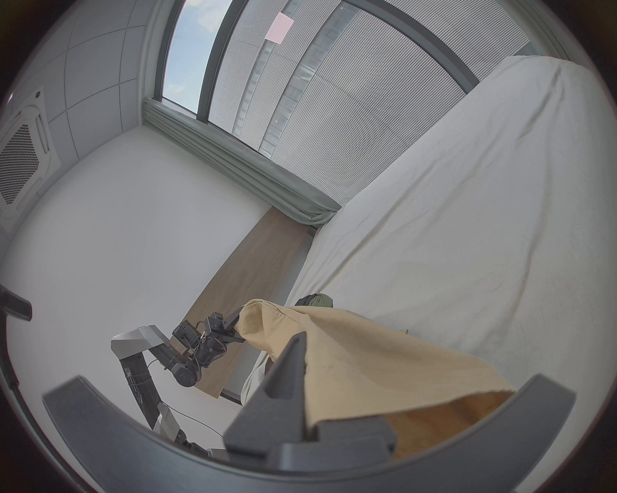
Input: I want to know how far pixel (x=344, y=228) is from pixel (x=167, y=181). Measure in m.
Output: 1.519
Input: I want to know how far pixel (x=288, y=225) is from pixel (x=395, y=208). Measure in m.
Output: 0.978
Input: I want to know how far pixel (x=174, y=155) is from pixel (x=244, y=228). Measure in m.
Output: 1.136
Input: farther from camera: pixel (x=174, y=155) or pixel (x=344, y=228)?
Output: pixel (x=174, y=155)
